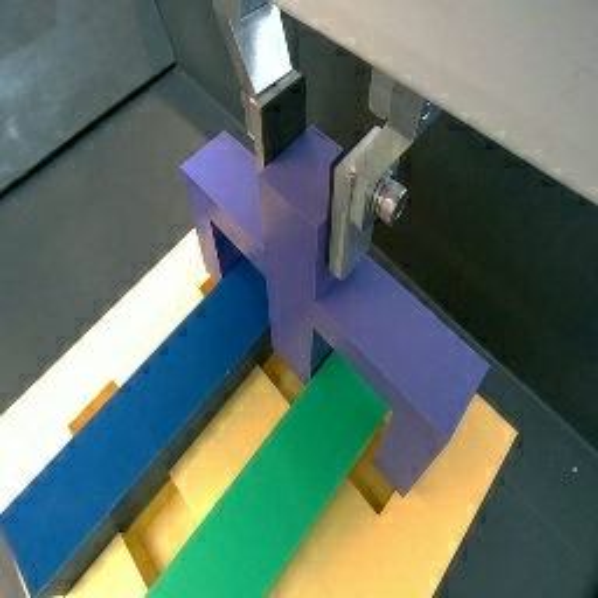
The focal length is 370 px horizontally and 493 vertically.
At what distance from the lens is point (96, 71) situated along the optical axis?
16.35 inches

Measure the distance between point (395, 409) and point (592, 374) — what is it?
172 millimetres

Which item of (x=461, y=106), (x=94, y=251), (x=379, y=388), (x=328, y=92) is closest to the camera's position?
(x=461, y=106)

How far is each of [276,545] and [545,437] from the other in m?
0.206

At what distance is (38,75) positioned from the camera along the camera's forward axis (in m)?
0.392

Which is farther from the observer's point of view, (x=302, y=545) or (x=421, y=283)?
(x=421, y=283)

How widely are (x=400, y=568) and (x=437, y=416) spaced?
83mm

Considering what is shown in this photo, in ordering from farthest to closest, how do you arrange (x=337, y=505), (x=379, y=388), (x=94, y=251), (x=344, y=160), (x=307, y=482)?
(x=94, y=251) → (x=337, y=505) → (x=307, y=482) → (x=379, y=388) → (x=344, y=160)

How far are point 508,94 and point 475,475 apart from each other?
0.584ft

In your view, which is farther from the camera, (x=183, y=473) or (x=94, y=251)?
(x=94, y=251)

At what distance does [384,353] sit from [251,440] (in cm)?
10.0

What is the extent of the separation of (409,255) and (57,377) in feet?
0.879

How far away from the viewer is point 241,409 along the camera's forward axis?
0.217 m

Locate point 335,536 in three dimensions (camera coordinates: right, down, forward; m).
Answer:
(0.022, 0.092, 0.188)

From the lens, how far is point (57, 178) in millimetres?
389

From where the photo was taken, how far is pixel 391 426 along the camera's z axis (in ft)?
0.526

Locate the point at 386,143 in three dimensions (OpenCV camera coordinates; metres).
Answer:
(0.029, -0.036, 0.112)

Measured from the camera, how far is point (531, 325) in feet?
0.819

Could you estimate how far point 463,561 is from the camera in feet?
0.744

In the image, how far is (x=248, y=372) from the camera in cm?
22.5

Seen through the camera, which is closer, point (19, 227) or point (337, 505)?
point (337, 505)

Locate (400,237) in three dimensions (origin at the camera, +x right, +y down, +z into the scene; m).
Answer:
(0.091, -0.039, 0.305)

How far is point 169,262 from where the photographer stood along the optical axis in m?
0.267
